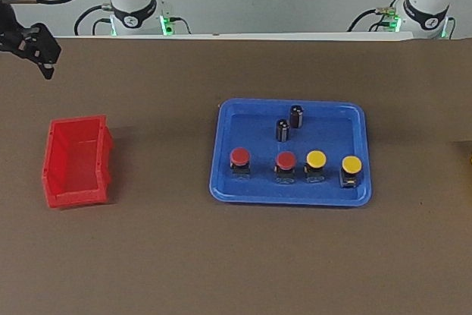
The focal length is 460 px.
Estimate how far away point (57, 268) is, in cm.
87.8
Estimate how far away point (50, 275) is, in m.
0.868
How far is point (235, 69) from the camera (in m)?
1.176
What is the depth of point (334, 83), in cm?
115.7
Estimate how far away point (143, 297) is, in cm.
84.8
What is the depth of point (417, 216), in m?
0.953
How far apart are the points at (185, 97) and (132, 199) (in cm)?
28.1
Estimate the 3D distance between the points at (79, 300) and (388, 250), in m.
0.586
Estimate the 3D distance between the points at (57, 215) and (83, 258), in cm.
11.6
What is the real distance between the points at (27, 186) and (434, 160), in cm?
87.3
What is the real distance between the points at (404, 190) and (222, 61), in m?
0.552
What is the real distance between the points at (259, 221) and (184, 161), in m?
0.218
